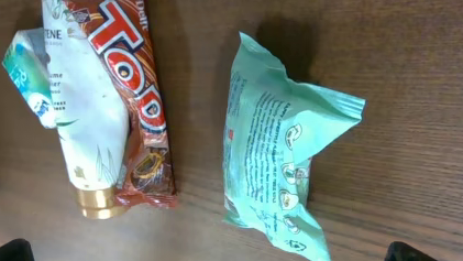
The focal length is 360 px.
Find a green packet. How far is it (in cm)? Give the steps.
Pixel: (25, 56)
Edge pixels: (20, 30), (32, 110)
Size in pixels = √((32 - 20)² + (110 - 30)²) = 81 px
Actual size ≈ 6.6 cm
Distance from the camera = focal length · actual size / size in pixels = 360 · 6.6 / 81 = 29.3 cm
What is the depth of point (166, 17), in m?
0.235
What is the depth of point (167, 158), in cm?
26.6
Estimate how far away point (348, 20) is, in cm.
17.4
